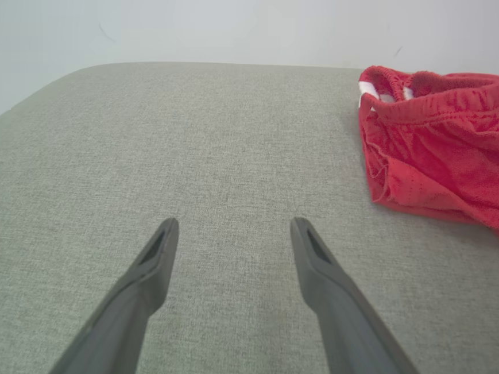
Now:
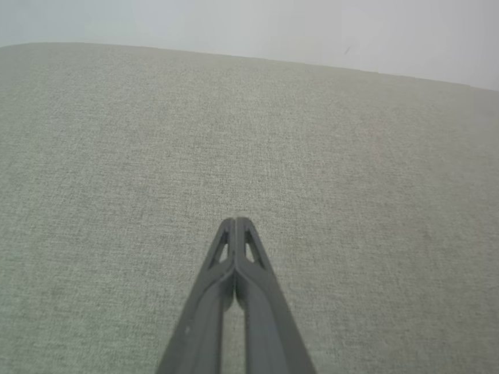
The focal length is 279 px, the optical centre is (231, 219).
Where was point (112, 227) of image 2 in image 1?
[204, 208]
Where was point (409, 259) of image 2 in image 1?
[472, 237]
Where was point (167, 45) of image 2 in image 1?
[222, 59]
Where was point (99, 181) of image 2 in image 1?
[188, 172]
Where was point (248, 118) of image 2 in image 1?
[310, 117]
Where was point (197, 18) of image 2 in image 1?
[250, 32]
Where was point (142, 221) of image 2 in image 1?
[227, 203]
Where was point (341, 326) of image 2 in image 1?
[410, 291]
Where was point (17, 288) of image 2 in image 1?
[134, 252]
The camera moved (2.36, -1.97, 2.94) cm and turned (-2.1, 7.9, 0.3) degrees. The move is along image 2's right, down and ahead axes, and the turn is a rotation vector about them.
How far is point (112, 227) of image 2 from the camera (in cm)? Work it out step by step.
Match in image 1: (204, 208)
Lens distortion: small
With the camera's turn undone = (204, 208) rotated by (2.1, -7.9, -0.3) degrees = (164, 198)
Disparity in x = 164 - 112 = 52 px
Pixels from centre = 164 - 231 = -67 px
Depth = (focal length · move right - pixels from centre · move ahead) / disparity = (279 · 2.36 - (-67) · 2.94) / 52 = (658.44 - (-196.98)) / 52 = 855.42 / 52 = 16.5 cm
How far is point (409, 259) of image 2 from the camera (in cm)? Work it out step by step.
Match in image 1: (472, 237)
Lens distortion: too large to triangulate
Depth by eye ≈ 16.7 cm
